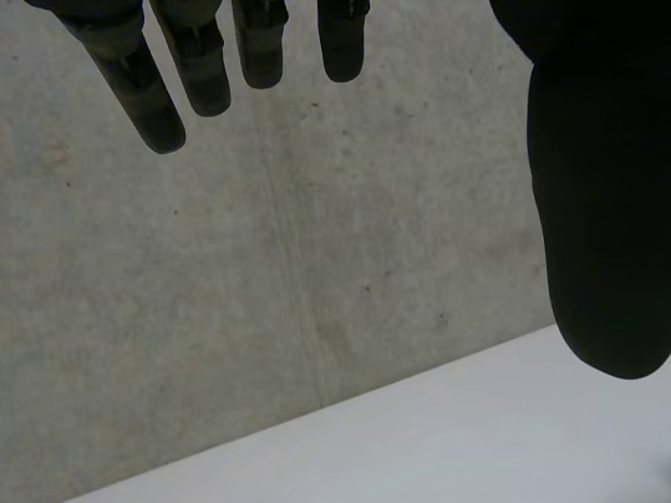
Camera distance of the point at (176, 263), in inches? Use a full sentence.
The estimated depth of the point at (176, 263) from the camera is 25 inches.
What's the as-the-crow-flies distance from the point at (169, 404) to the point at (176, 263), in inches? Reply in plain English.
Straight-line distance, the point at (169, 404) to the point at (176, 263): 7 inches.
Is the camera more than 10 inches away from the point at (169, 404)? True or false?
true
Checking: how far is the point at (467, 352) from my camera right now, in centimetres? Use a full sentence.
Seen from the camera, the point at (467, 352) lies at a depth of 79 centimetres.
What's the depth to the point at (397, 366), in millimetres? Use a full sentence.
From the lens, the point at (397, 366) is about 748 millimetres away.
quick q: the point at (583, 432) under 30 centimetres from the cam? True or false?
false
